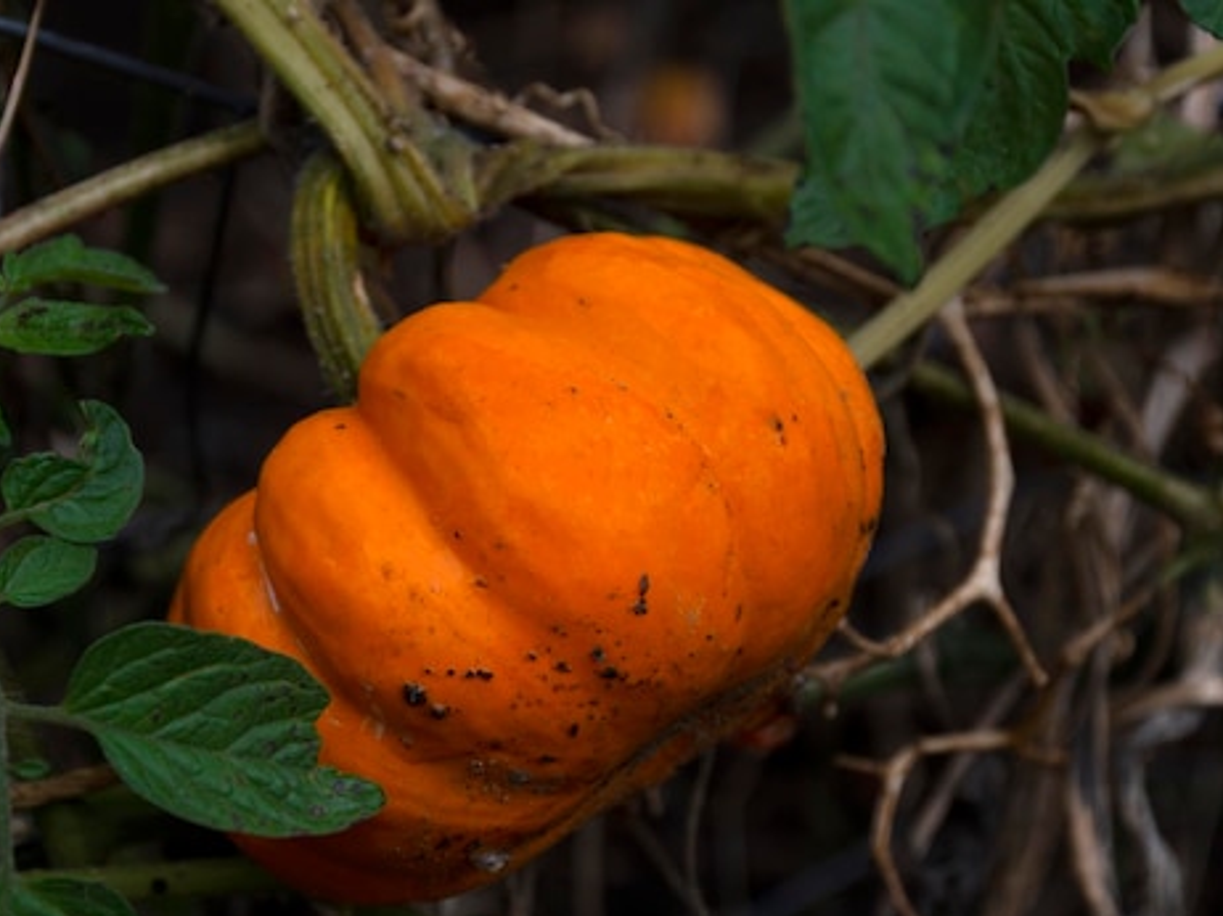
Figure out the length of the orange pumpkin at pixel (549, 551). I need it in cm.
9.5cm.
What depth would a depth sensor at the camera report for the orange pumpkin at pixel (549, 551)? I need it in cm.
35.7cm.
